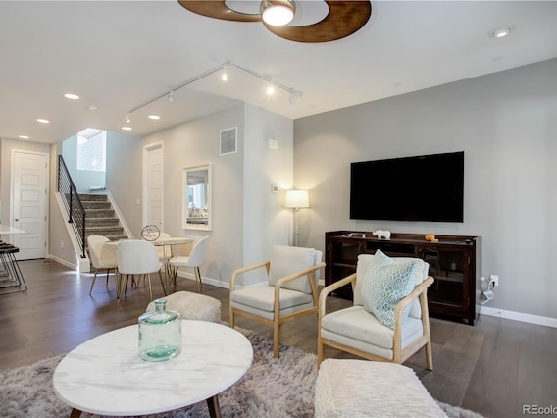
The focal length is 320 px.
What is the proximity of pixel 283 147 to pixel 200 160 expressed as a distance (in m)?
1.42

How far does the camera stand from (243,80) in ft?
12.6

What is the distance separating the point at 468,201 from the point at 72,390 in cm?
413

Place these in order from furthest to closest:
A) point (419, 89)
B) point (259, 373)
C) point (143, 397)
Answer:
point (419, 89), point (259, 373), point (143, 397)

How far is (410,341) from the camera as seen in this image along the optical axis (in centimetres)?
219

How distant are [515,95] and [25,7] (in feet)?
15.5

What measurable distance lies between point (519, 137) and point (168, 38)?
3.80 metres

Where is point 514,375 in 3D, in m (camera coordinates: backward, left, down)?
(-2.38, -1.74, 1.22)

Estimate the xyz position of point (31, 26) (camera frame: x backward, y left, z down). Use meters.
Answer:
(-2.67, 2.11, -1.56)

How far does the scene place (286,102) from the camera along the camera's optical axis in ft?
15.4

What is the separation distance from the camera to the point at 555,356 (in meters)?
2.68

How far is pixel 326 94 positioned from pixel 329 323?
3.18 m

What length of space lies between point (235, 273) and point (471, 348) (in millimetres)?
2188

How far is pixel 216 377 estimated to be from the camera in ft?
4.97

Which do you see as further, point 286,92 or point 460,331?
point 286,92

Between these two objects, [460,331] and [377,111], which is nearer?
[460,331]

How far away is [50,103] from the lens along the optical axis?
4.61 m

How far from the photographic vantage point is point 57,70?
11.5ft

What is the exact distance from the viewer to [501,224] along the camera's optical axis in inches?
143

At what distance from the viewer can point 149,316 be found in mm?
1705

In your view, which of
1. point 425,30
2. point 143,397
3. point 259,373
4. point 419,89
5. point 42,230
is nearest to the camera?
point 143,397

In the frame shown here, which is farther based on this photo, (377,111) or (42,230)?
(42,230)

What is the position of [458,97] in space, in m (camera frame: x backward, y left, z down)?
(-3.94, -2.20, -1.37)
